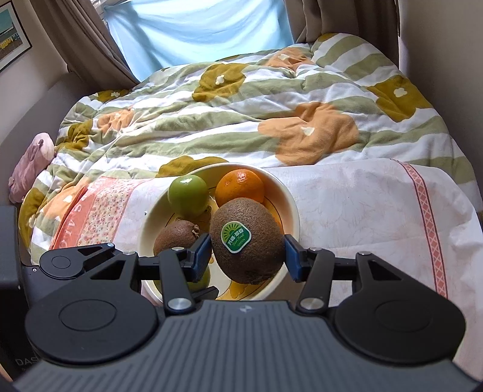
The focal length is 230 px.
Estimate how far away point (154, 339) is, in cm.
4.1
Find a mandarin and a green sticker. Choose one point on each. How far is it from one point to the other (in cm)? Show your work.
Mandarin: at (240, 183), depth ~ 25.1 cm
Green sticker: at (235, 234), depth ~ 12.6 cm
Gap across the image ~ 3.1 cm
Depth gap = 25.1 - 12.6 = 12.5 cm
Total distance = sqrt(gap across the image**2 + depth gap**2) = sqrt(3.1**2 + 12.5**2) = 12.9 cm
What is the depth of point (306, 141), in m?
0.569
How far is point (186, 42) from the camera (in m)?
1.224
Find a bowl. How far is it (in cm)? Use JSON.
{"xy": [279, 202], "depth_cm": 25.6}
